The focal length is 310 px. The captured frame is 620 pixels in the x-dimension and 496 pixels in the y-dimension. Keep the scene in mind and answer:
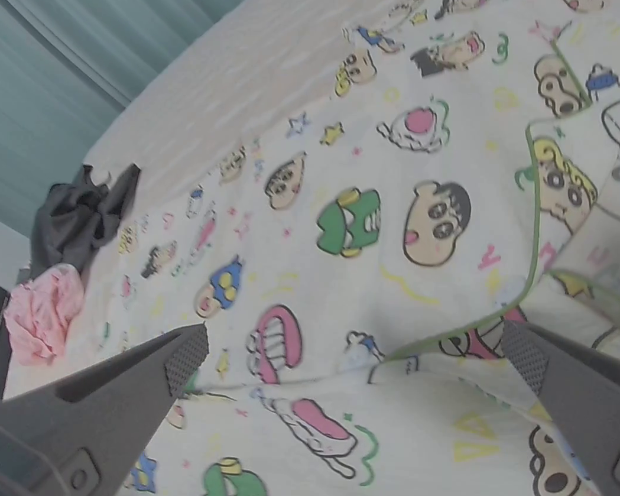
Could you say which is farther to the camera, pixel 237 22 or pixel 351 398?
pixel 237 22

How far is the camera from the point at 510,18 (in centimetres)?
14.7

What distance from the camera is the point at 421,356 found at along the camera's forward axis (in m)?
0.130

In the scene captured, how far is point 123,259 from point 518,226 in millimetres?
427

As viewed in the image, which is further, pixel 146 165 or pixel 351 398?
pixel 146 165

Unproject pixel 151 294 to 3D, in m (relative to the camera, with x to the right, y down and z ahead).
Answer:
(-0.167, 0.053, 0.314)

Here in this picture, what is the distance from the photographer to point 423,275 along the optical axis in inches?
5.82

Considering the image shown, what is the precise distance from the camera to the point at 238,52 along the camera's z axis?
0.526 m

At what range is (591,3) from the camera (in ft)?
0.368

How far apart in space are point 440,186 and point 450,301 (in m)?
0.065

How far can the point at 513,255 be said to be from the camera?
0.398 ft

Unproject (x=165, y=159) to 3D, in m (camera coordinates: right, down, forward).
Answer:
(-0.241, -0.135, 0.471)

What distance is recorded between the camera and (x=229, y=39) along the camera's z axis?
64.3 cm

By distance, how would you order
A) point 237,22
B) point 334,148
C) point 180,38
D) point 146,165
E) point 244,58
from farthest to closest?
point 180,38
point 237,22
point 146,165
point 244,58
point 334,148

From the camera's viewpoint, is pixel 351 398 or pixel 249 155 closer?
pixel 351 398

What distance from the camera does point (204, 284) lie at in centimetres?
26.0

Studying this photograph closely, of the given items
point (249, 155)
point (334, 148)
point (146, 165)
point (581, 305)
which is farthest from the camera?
point (146, 165)

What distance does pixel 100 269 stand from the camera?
1.492ft

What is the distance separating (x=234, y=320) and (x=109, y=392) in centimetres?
16.5

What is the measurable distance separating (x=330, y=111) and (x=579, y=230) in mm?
213

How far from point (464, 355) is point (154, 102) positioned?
99.6 cm

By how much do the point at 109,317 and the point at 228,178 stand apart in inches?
9.24

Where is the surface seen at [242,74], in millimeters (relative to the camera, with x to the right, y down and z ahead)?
(-117, -276, 443)
